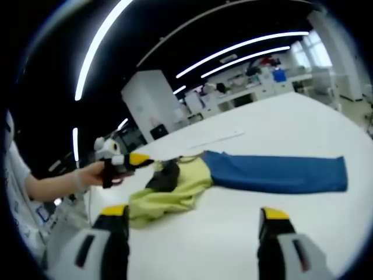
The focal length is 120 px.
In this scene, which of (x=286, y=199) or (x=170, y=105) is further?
(x=170, y=105)

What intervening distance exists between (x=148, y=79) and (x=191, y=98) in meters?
1.421

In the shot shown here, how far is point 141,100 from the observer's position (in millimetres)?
2824

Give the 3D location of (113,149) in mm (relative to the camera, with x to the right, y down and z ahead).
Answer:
(-233, -2, 309)

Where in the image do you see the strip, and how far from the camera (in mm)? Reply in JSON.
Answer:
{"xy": [219, 139], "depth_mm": 532}

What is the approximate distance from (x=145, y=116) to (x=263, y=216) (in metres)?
3.351

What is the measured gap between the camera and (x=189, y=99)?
99.26 inches

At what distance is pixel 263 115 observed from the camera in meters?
0.529

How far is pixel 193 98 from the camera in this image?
248.9 cm

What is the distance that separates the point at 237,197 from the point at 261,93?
228.7 centimetres

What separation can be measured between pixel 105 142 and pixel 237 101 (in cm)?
337.2

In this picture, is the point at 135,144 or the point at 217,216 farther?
the point at 135,144

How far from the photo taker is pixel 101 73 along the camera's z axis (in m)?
2.041

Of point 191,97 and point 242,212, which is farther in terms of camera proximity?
point 191,97

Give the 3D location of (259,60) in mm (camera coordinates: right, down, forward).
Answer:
(3490, -4653, 4339)

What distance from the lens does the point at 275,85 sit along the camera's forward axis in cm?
159.7

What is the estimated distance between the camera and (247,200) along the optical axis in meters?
0.194

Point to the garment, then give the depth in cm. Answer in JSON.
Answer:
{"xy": [172, 186], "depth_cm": 30.8}

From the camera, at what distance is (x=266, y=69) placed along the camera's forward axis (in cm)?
163.6
